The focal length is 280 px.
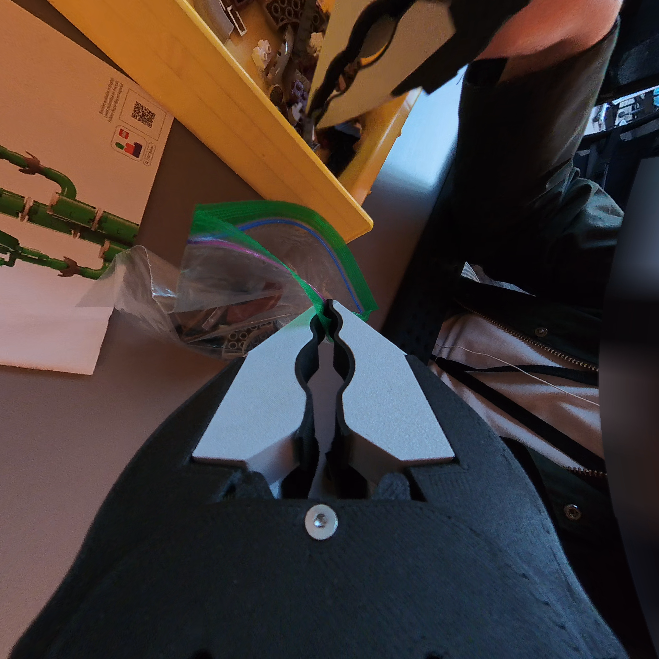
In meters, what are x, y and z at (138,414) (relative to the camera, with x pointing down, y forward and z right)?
(0.063, 0.206, -0.142)

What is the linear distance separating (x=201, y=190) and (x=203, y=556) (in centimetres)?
23.8

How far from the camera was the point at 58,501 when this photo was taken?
0.601 feet

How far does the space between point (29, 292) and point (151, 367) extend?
80 mm

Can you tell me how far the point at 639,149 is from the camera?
47.10 inches

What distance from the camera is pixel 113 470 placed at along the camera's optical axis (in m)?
0.200

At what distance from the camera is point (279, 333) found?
0.355 ft

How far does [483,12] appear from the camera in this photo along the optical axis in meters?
0.138

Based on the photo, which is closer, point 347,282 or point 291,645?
point 291,645

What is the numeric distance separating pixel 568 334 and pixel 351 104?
1.074 ft

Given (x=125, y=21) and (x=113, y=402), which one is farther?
(x=113, y=402)

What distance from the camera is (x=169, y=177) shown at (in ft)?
0.664

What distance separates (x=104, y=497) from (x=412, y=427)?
0.242 meters

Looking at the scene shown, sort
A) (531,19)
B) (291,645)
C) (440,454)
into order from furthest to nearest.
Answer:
(531,19), (440,454), (291,645)

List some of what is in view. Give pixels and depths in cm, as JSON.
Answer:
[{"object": "zip bag", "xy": [249, 285], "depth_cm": 12.9}]

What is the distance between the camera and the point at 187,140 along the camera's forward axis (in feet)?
0.679

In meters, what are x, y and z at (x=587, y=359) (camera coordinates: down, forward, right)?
(0.032, 0.292, 0.272)

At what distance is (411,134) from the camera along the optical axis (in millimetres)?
352
